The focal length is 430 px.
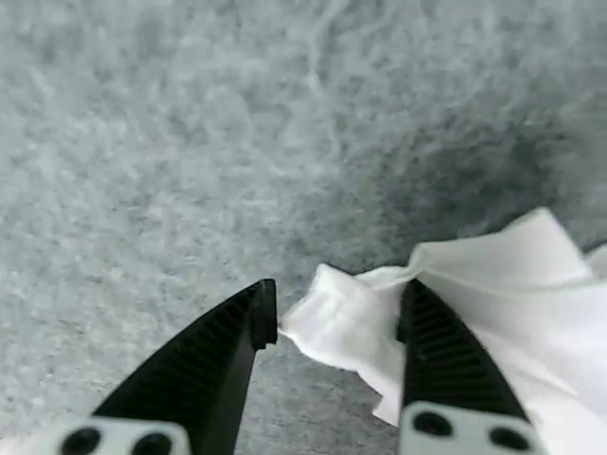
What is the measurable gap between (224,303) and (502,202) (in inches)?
2.92

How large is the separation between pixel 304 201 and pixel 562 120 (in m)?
0.06

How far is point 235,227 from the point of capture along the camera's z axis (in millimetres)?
120

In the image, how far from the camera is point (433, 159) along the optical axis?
0.10 meters

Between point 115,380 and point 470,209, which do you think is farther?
point 115,380

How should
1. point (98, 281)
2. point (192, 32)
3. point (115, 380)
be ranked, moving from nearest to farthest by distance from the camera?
point (192, 32) < point (98, 281) < point (115, 380)

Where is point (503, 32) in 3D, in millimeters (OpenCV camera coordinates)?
(40, -36, 81)

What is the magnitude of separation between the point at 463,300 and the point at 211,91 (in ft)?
0.28

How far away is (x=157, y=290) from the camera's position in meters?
0.14

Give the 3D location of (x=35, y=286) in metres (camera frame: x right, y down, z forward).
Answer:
(-0.089, 0.022, 0.150)

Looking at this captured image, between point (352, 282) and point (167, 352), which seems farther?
point (352, 282)

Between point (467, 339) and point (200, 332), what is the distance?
62 mm

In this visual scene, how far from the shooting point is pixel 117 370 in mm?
176

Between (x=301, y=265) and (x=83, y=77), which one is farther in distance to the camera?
(x=301, y=265)

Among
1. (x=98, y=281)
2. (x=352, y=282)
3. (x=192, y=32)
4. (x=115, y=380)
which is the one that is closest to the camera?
(x=192, y=32)

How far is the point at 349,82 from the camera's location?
9.1 cm

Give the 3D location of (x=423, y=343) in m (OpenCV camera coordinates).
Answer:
(0.030, 0.027, 0.098)

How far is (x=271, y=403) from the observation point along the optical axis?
0.567 feet

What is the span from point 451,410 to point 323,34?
74 millimetres

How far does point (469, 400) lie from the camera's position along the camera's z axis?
0.268 ft

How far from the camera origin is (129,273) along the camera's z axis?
13.9 cm

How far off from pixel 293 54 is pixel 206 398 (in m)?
0.07

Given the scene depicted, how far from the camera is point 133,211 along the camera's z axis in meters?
0.12
